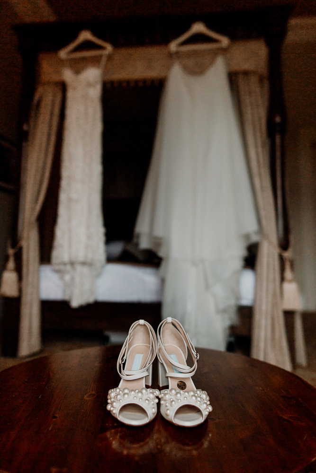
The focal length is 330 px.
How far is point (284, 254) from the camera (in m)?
2.175
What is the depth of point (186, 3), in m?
2.652
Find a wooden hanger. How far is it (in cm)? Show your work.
Location: (200, 46)
Edges: (169, 43), (228, 38)
Span in pixels = sqrt((228 - 169)**2 + (43 - 38)**2) = 59 px
Real span ~ 42.5 cm
Depth = focal length * real span / span in pixels = 330 * 42.5 / 59 = 237.7 cm
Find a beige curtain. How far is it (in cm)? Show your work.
Location: (268, 245)
Edges: (249, 72), (277, 365)
Span in pixels = sqrt((277 - 249)**2 + (365 - 72)**2) = 294 px
Real span ~ 202.6 cm
Depth = focal length * real span / span in pixels = 330 * 202.6 / 294 = 227.4 cm
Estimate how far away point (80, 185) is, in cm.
241.0
